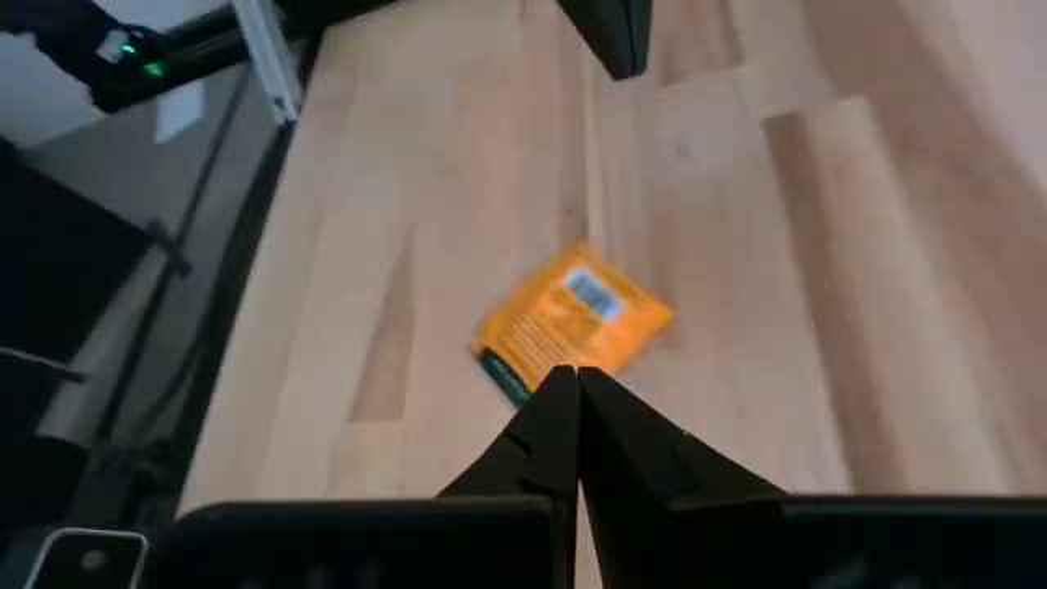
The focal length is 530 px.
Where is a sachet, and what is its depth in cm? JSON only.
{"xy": [571, 328], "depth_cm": 23.3}
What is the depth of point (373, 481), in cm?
23.8
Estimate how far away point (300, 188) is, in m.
0.36
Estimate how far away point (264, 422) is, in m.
0.28
